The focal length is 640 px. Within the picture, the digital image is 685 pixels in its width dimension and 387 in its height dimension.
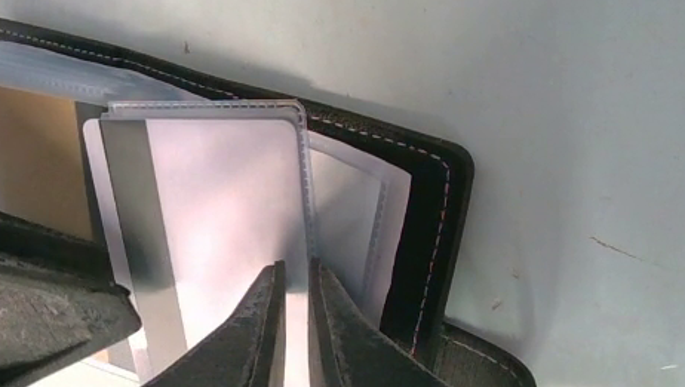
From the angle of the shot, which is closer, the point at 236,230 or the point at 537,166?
the point at 537,166

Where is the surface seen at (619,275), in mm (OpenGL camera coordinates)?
(49, -14, -115)

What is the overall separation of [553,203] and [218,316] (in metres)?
0.091

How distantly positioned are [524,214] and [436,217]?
0.053ft

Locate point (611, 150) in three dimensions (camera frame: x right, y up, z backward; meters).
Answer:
(0.044, 0.007, -0.109)

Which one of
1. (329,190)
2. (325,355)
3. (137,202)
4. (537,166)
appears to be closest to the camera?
(325,355)

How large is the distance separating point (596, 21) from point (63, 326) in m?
0.132

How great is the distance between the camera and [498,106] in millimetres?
116

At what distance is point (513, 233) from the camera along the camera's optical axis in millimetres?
123

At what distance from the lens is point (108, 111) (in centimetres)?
15.2

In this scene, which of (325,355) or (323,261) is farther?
(323,261)

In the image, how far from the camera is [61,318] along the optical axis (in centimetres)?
15.0

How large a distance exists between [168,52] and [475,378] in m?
0.106

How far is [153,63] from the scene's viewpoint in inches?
6.29

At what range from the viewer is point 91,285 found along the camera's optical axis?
0.500 feet

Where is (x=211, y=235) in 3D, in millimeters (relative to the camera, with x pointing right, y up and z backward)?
(-32, -10, -156)

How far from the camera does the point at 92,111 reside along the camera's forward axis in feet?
0.507

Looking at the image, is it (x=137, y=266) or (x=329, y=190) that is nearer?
(x=329, y=190)

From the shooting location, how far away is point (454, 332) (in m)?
0.138

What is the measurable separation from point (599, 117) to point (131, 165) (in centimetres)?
10.5

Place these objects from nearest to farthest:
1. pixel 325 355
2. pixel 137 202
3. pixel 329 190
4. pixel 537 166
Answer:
pixel 325 355, pixel 537 166, pixel 329 190, pixel 137 202

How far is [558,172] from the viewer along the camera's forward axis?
0.115 metres
